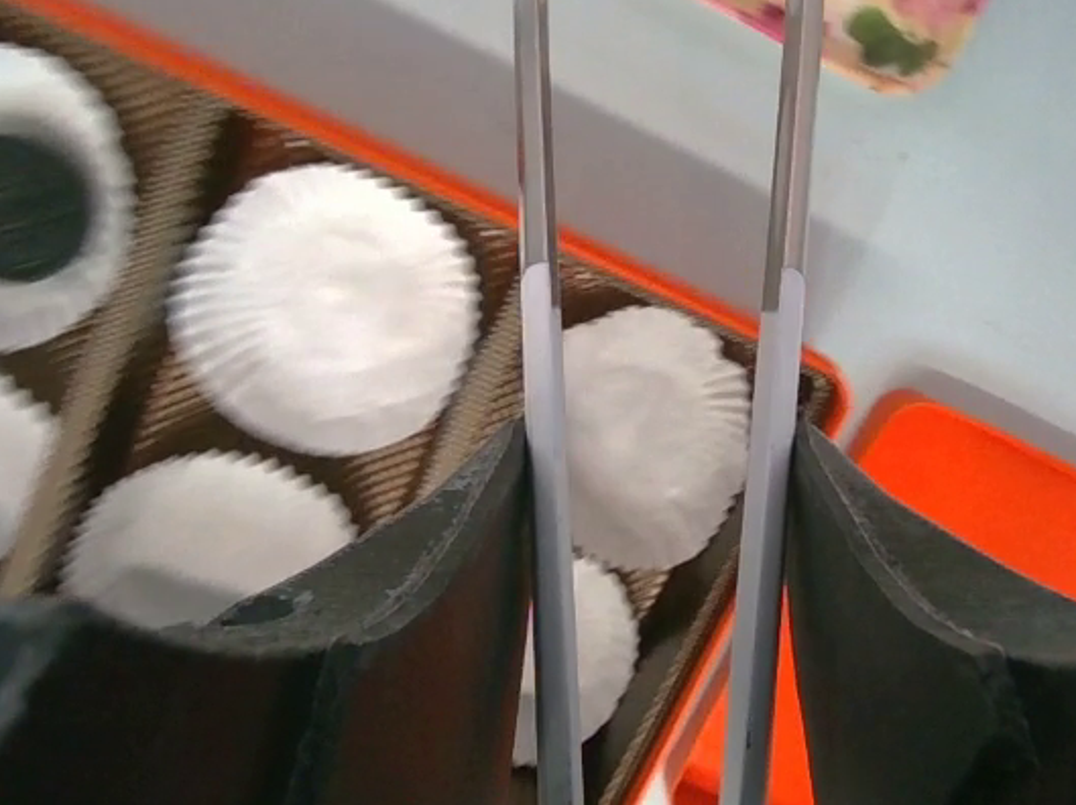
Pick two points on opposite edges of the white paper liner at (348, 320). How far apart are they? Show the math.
Actual size ≈ 9.1 cm
Edges: (193, 244), (459, 376)
Size in pixels = sqrt((459 - 193)^2 + (376 - 244)^2) = 297 px
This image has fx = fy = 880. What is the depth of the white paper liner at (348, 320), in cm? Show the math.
Distance from the camera = focal length * actual size / size in pixels = 880 * 9.1 / 297 = 27.0 cm
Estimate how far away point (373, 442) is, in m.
0.301
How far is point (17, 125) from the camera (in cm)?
26.7
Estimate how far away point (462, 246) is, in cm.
28.6
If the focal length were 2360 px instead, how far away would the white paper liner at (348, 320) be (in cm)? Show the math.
Distance from the camera = focal length * actual size / size in pixels = 2360 * 9.1 / 297 = 72.3 cm
